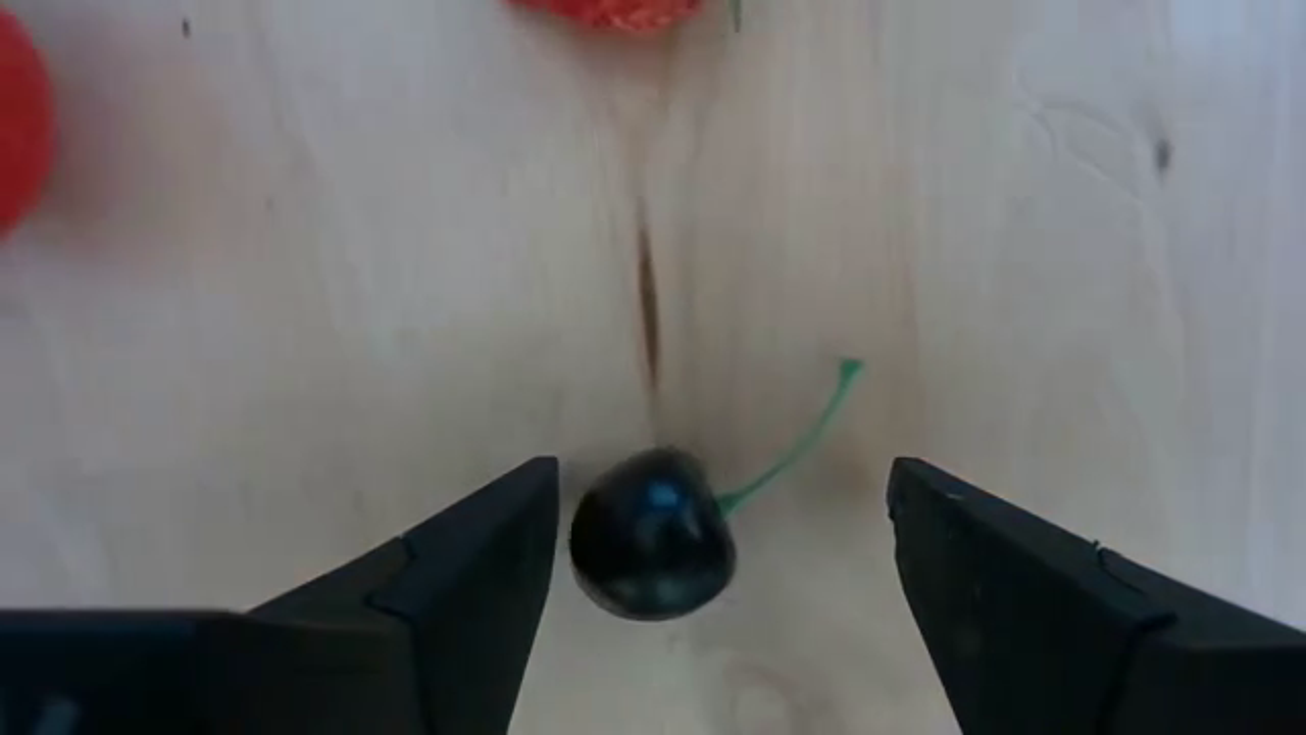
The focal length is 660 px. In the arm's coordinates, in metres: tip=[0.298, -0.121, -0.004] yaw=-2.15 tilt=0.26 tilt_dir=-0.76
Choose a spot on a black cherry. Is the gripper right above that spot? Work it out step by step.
Black cherry: at (651, 535)
Spot straight below the gripper: (720, 488)
Error right in the picture ≈ -0.012 m
Error up in the picture ≈ -0.005 m
Picture right, in the arm's axes = (cos(yaw), sin(yaw)) = (cos(-2.15), sin(-2.15)) = (-0.547, -0.837)
Picture up, in the arm's axes = (-sin(yaw), cos(yaw)) = (0.837, -0.547)
Move = error right × picture right + error up × picture up = -0.012 × (-0.547, -0.837) + (-0.005) × (0.837, -0.547) = (0.002, 0.013) m
Goal = tip + move = (0.298, -0.121) + (0.002, 0.013) = (0.300, -0.108) m
Length of the move = √(0.002² + 0.013²) = 0.013 m
Lined up (within 0.02 m)? 0.013 < 0.02, so yes
